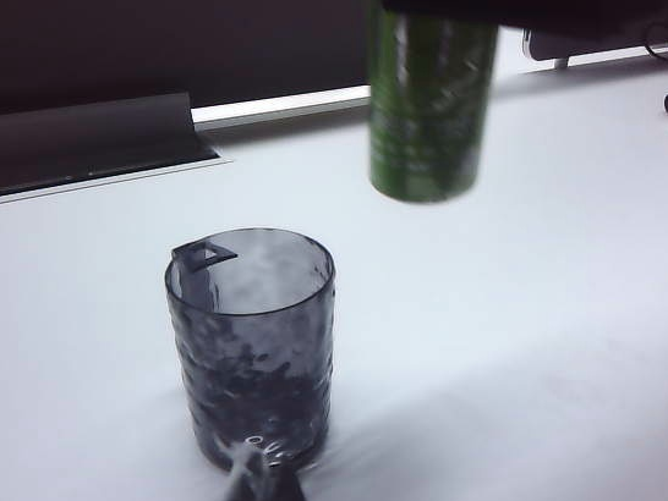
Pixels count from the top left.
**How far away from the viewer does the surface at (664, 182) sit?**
Maybe 58.3cm.

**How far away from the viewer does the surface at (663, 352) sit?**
Maybe 35.0cm.

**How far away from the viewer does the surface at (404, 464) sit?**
Maybe 27.5cm.

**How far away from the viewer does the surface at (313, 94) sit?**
Maybe 81.1cm.

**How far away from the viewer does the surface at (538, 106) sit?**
Maybe 82.2cm.

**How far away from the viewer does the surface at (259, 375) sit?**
Maybe 23.6cm.

